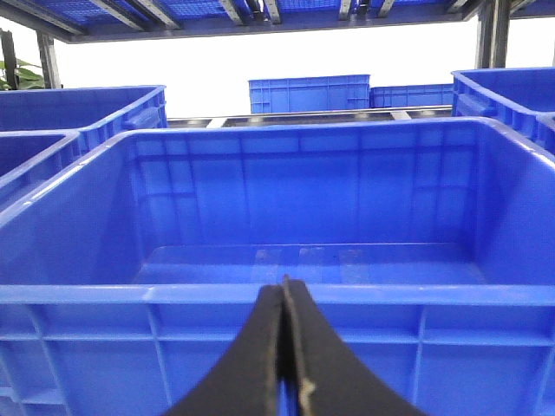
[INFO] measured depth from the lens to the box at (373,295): 21.1 cm
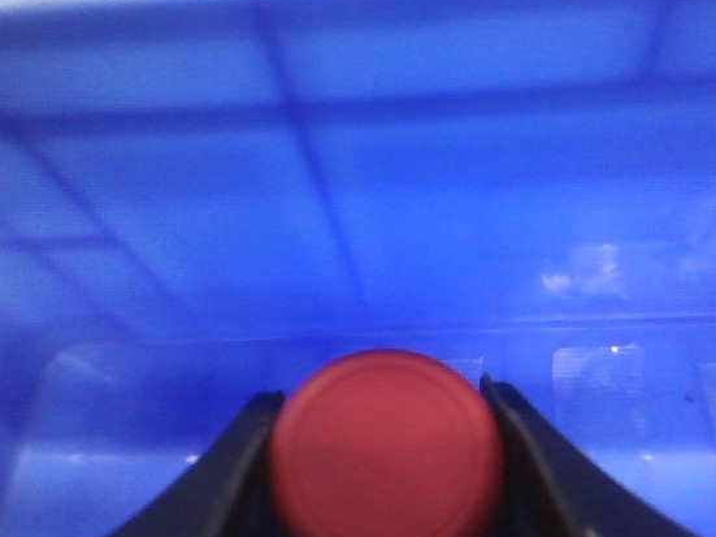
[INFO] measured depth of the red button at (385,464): 9.8 cm
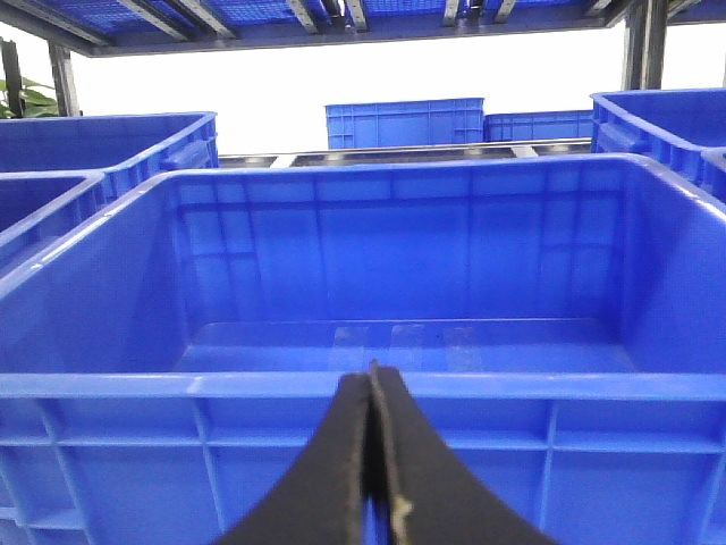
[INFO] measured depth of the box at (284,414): 22.3 cm
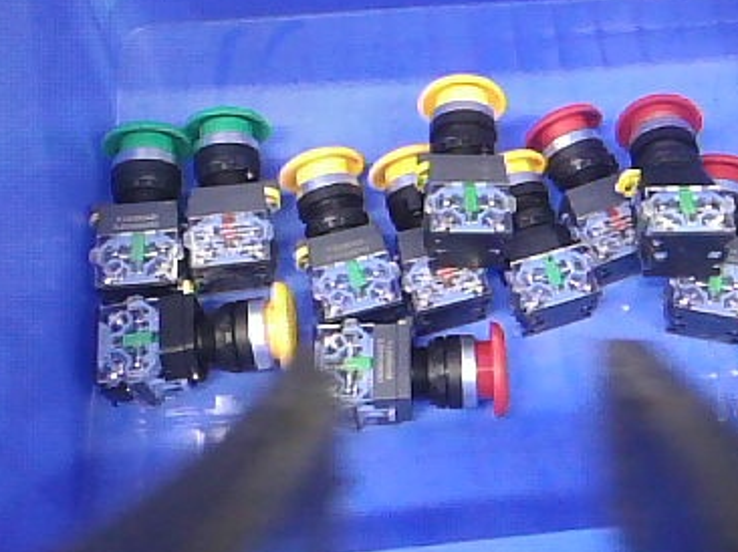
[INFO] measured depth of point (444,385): 39.1 cm
